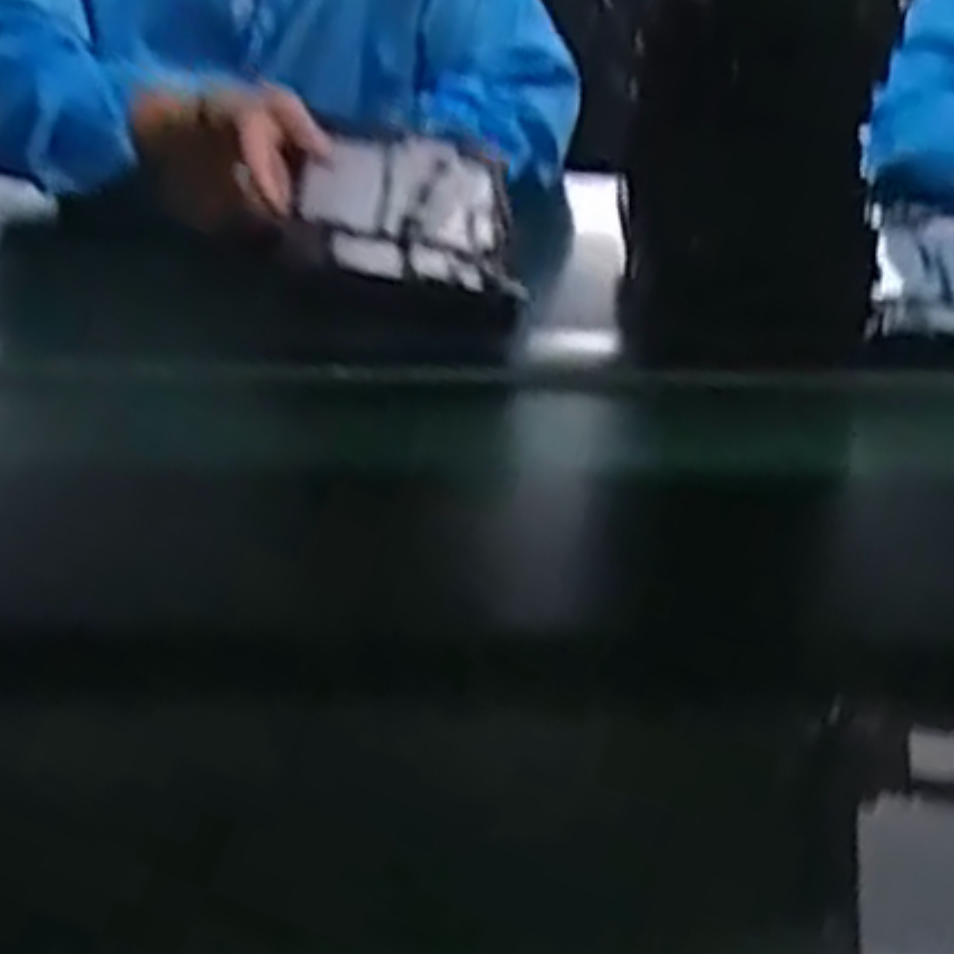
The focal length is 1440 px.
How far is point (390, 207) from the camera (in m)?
0.988
